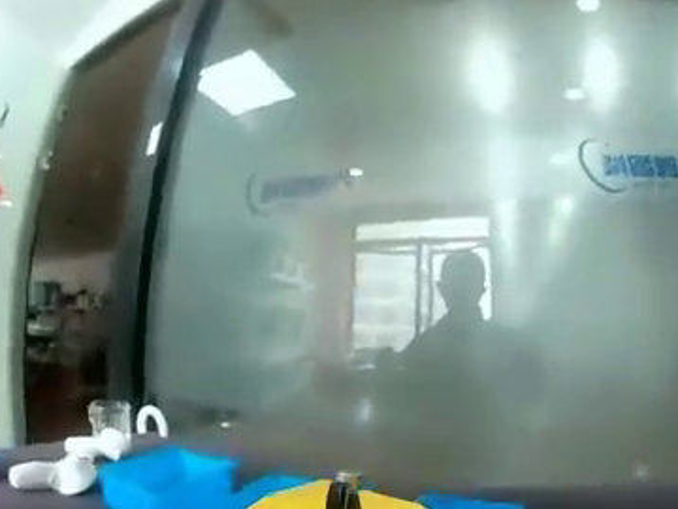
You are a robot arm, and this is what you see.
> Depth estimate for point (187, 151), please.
94.9 centimetres.
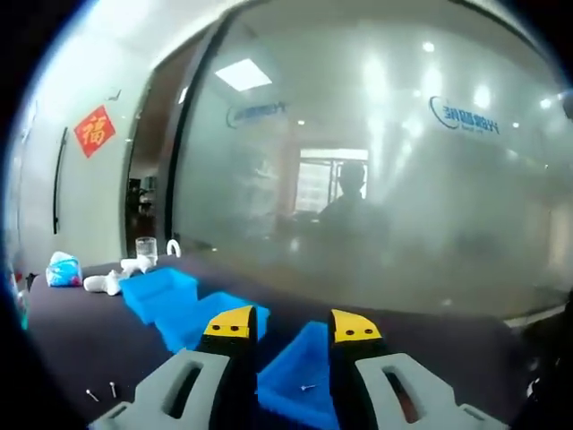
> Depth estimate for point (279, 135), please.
49.9 centimetres.
